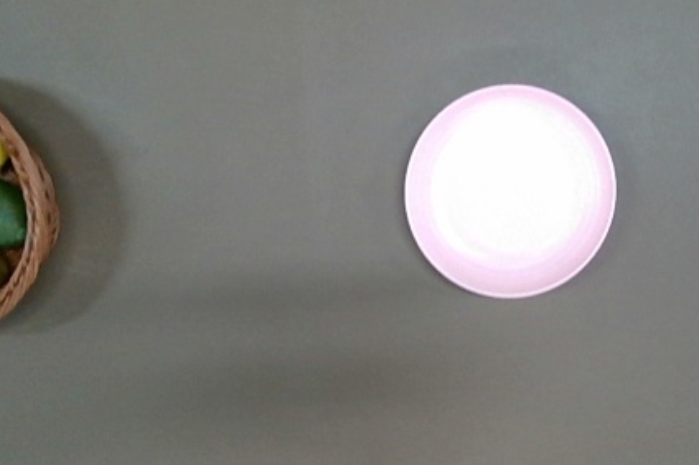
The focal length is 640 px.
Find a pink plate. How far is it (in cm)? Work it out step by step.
Pixel: (511, 172)
Opposite edges: (511, 84), (511, 297)
Apparent size = 297 - 84 = 213 px
Real size ~ 19.9 cm
Depth = focal length * real size / apparent size = 640 * 19.9 / 213 = 59.8 cm
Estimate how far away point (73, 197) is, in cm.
62.4
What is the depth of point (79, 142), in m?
0.617
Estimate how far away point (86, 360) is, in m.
0.649
